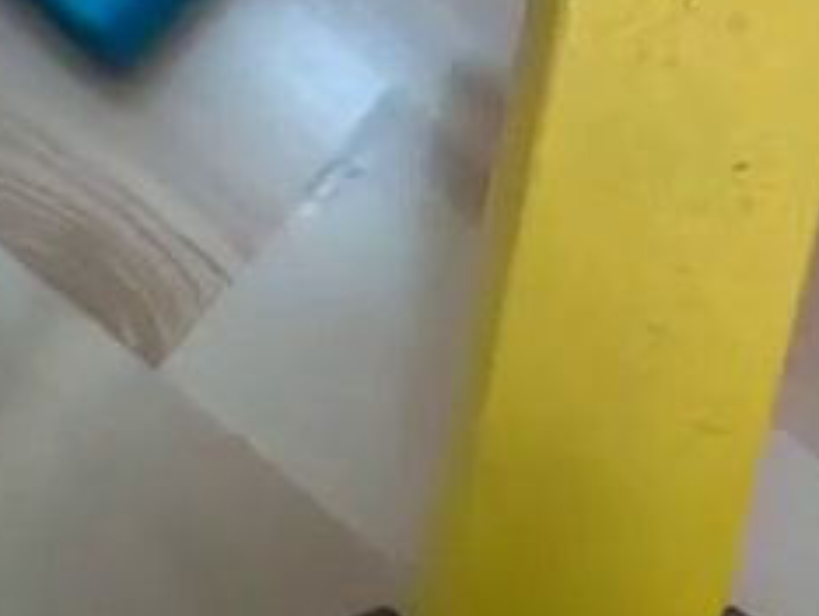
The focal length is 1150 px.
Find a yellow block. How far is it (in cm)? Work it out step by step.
Position in the image: (680, 260)
Edge pixels: (489, 241), (798, 299)
Size in the image = sqrt((798 - 489)^2 + (299 - 241)^2) = 314 px
Physical size ≈ 2.5 cm
Distance from the camera = focal length * physical size / size in the image = 1150 * 2.5 / 314 = 9.2 cm
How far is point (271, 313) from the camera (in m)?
0.133
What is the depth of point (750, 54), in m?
0.088
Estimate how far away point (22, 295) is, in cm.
12.9
